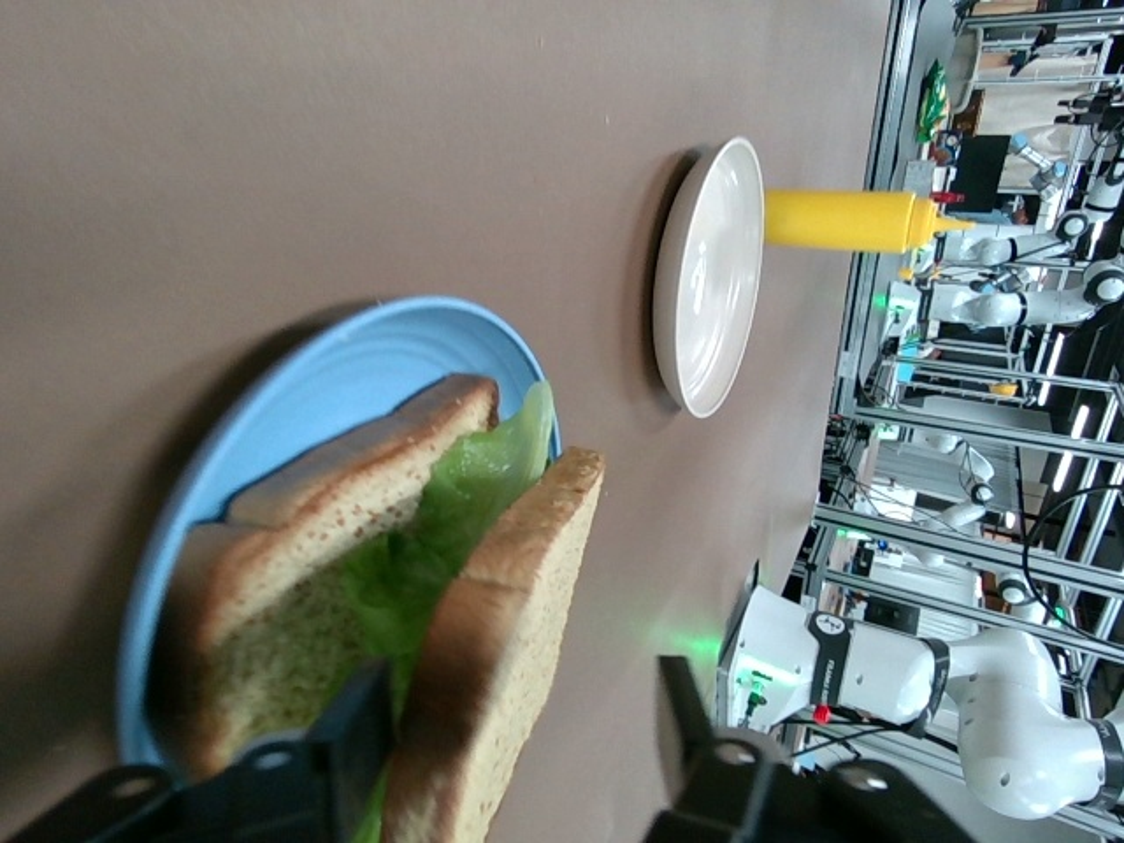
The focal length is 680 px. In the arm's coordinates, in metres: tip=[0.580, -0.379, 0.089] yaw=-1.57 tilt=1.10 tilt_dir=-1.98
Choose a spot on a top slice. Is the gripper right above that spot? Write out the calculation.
Top slice: pixel (501, 652)
Where the gripper would land: (520, 684)
Offset right in the picture ≈ -0.014 m
Offset up in the picture ≈ 0.025 m
Picture right, in the arm's axes = (cos(yaw), sin(yaw)) = (cos(-1.57), sin(-1.57)) = (0.001, -1.000)
Picture up, in the arm's axes = (-sin(yaw), cos(yaw)) = (1.000, 0.001)
Move = offset right × picture right + offset up × picture up = -0.014 × (0.001, -1.000) + 0.025 × (1.000, 0.001) = (0.025, 0.014) m
Target = tip + move = (0.580, -0.379) + (0.025, 0.014) = (0.605, -0.365) m
Length of the move = √(0.025² + 0.014²) = 0.029 m
Lined up (within 0.02 m)? 0.029 ≥ 0.02, so no
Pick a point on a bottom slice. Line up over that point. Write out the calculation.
Bottom slice: pixel (280, 587)
Where the gripper would land: (520, 684)
Offset right in the picture ≈ -0.010 m
Offset up in the picture ≈ 0.011 m
Picture right, in the arm's axes = (cos(yaw), sin(yaw)) = (cos(-1.57), sin(-1.57)) = (0.001, -1.000)
Picture up, in the arm's axes = (-sin(yaw), cos(yaw)) = (1.000, 0.001)
Move = offset right × picture right + offset up × picture up = -0.010 × (0.001, -1.000) + 0.011 × (1.000, 0.001) = (0.011, 0.010) m
Target = tip + move = (0.580, -0.379) + (0.011, 0.010) = (0.591, -0.369) m
Length of the move = √(0.011² + 0.010²) = 0.015 m
Lined up already (within 0.02 m)? 0.015 < 0.02, so yes
